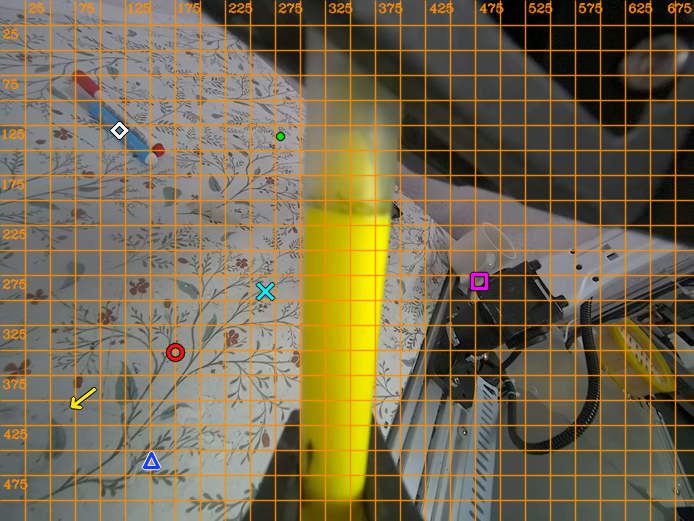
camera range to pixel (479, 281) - 53.3 centimetres
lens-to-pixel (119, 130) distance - 33.8 centimetres
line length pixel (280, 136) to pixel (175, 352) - 40.9 centimetres
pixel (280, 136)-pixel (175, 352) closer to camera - Pixel (175, 352)
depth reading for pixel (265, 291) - 33.5 centimetres
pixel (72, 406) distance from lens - 19.9 centimetres
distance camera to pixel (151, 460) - 20.7 centimetres
